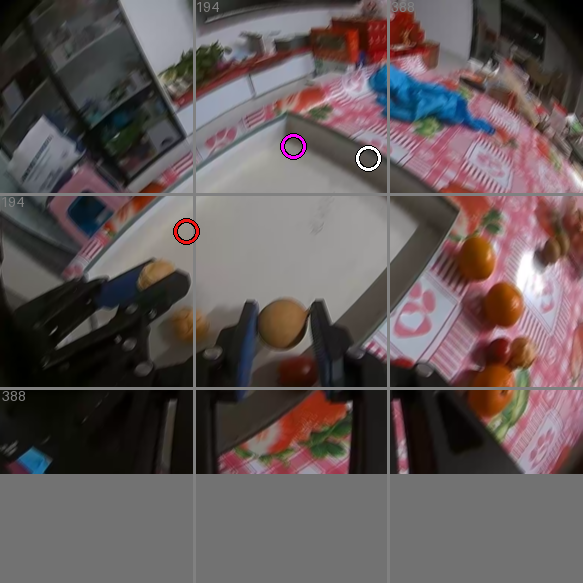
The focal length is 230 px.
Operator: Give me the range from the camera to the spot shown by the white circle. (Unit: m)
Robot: 0.197
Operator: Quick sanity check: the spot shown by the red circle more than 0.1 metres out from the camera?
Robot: Yep.
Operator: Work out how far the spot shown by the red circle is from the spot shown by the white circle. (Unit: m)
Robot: 0.186
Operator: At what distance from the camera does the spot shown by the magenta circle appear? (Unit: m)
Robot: 0.253
